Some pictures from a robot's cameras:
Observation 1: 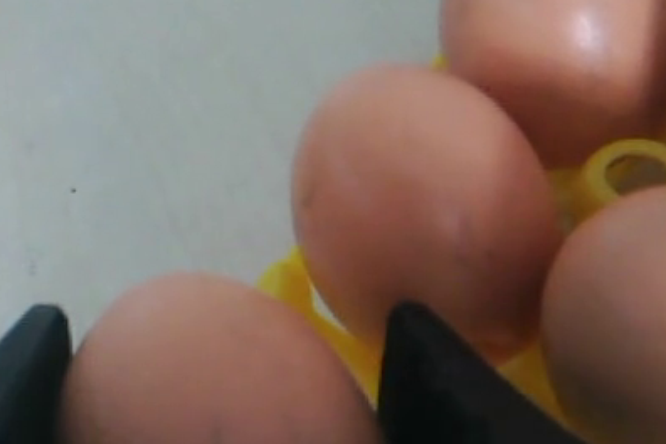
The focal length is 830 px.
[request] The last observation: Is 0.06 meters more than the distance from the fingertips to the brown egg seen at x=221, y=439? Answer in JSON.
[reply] {"result": true}
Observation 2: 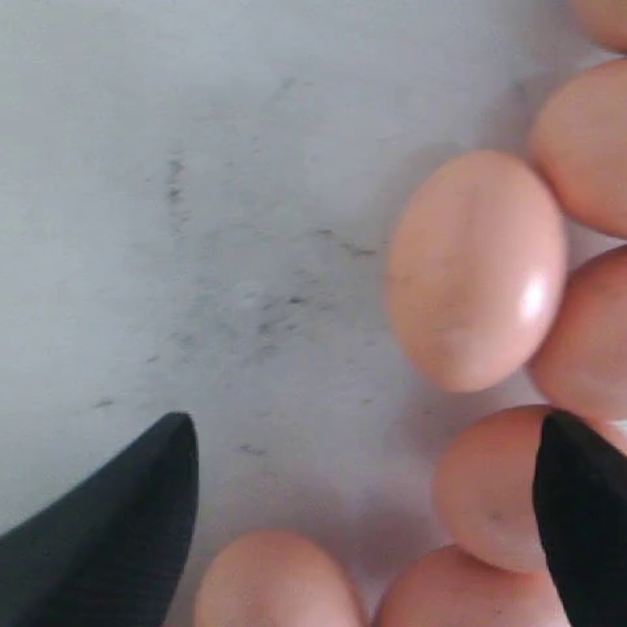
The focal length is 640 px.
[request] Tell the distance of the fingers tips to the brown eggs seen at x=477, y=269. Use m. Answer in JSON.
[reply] {"result_m": 0.044}
